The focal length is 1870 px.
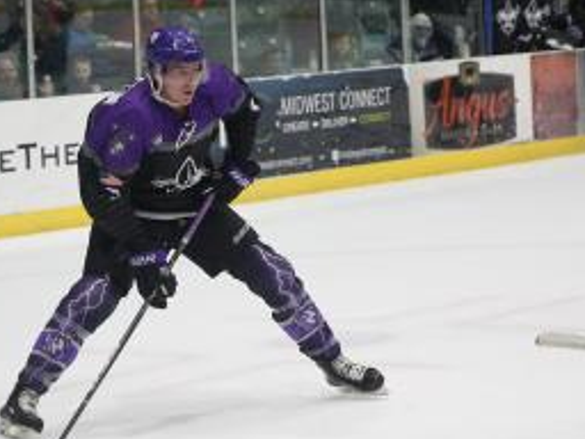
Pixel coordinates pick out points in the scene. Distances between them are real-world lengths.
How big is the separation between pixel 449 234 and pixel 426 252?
0.63 meters

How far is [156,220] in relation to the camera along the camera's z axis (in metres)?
5.74

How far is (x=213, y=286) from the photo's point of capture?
8.49m

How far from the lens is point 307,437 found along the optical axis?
18.4 feet

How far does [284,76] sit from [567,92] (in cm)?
280

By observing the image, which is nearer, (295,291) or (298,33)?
(295,291)

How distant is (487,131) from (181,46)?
8.00 m

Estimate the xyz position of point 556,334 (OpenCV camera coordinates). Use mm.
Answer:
(893, 391, 6367)

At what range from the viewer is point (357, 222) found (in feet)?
34.5

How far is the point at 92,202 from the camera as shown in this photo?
17.9ft

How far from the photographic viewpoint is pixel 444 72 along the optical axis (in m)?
13.1

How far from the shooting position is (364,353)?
6927 mm

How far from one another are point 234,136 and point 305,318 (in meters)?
0.62

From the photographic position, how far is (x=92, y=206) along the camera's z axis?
545cm

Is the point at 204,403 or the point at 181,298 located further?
the point at 181,298

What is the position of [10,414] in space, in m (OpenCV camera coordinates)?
(-0.85, 0.59, 5.61)

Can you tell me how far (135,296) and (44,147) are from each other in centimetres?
257

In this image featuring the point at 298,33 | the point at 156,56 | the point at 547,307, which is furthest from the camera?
the point at 298,33

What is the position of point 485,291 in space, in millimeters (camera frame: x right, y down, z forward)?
(832, 311, 8104)

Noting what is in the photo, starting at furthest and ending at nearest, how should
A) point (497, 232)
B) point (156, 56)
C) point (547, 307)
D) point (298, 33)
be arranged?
point (298, 33) > point (497, 232) > point (547, 307) > point (156, 56)

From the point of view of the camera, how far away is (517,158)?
13.4m

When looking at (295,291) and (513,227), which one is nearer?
(295,291)

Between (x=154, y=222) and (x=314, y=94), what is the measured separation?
6497 mm
